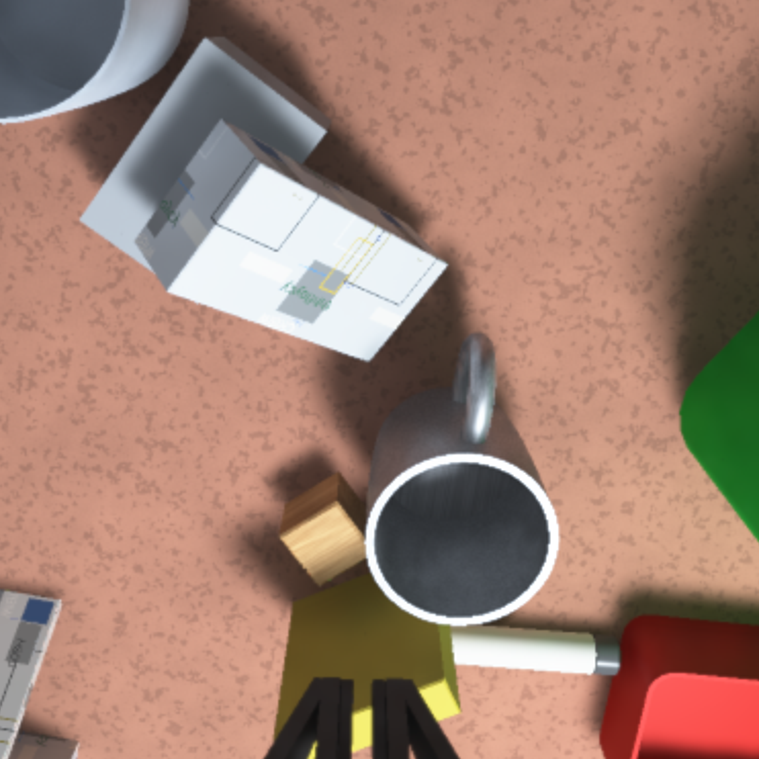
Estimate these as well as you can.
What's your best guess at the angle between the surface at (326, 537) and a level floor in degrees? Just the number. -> 0
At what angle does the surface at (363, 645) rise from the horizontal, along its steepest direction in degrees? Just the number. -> 90
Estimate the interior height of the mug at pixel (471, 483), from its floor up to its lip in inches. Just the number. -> 3
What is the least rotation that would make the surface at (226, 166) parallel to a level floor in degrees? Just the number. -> 49
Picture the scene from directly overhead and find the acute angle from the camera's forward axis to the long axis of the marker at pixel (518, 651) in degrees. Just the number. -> 84
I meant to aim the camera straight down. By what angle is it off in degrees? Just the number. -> 21
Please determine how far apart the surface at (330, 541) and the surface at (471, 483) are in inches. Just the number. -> 3
